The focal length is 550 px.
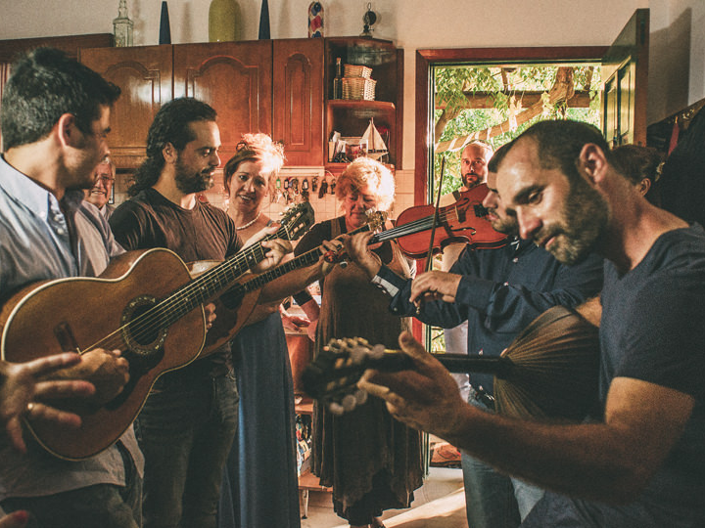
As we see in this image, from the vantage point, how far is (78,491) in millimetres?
1198

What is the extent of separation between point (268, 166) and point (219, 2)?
1896mm

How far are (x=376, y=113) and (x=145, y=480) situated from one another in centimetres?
279

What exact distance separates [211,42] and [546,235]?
334cm

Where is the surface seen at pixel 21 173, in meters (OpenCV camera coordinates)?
(-0.72, -0.20, 1.22)

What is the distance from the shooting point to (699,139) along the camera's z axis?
2587 millimetres

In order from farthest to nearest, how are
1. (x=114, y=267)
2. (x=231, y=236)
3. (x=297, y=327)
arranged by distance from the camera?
(x=297, y=327) → (x=231, y=236) → (x=114, y=267)

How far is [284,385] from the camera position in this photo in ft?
7.57

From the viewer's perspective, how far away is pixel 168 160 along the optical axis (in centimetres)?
197

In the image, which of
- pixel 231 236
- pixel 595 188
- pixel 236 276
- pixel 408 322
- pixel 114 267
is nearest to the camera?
pixel 595 188

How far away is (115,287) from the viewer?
1387 millimetres

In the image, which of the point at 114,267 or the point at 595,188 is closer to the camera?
the point at 595,188

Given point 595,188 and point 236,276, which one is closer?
point 595,188

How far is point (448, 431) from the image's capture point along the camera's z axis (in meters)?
0.81

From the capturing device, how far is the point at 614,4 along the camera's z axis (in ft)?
11.7

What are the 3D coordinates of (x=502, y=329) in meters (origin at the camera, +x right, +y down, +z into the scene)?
(0.48, 0.21, 1.75)

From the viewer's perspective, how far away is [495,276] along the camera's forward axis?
203 centimetres

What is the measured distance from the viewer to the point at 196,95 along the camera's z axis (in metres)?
3.76

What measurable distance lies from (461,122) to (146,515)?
5.77 meters

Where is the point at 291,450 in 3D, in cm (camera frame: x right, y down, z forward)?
(-25, 78, 232)

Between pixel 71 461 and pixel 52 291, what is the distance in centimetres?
36

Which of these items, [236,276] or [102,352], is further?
[236,276]

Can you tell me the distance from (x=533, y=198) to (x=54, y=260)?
105cm
